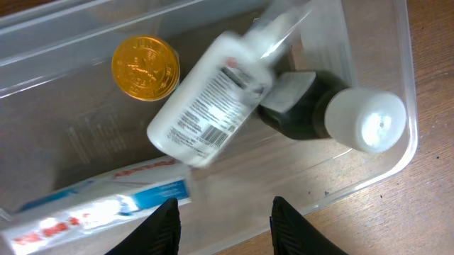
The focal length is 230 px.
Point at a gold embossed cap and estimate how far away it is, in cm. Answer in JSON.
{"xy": [145, 66], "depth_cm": 14.0}
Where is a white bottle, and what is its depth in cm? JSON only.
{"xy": [225, 85], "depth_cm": 16.7}
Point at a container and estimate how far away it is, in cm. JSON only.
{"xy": [73, 123], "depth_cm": 18.8}
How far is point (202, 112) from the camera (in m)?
0.169
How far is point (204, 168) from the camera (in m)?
0.218
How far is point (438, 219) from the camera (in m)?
0.283
